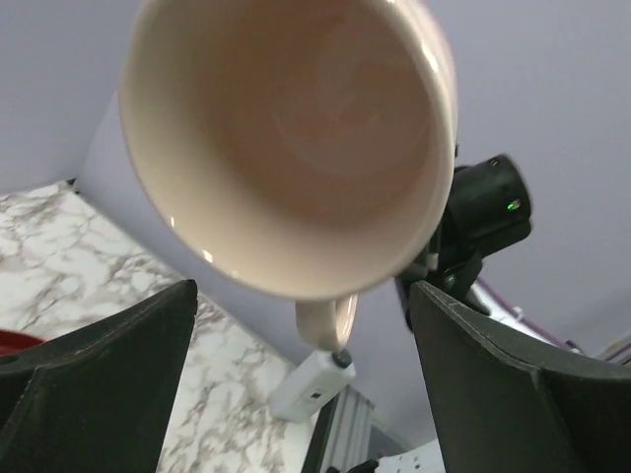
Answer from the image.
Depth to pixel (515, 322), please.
In camera coordinates, pixel (515, 322) has a depth of 0.368 metres.
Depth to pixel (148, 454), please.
In camera coordinates, pixel (148, 454) has a depth of 0.108 metres.
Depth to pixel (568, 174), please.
In camera coordinates, pixel (568, 174) has a depth of 0.608 metres.
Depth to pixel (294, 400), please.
In camera coordinates, pixel (294, 400) has a depth of 0.667 metres.
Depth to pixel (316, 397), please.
In camera coordinates, pixel (316, 397) has a depth of 0.669 metres.
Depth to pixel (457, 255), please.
In camera coordinates, pixel (457, 255) has a depth of 0.325 metres.
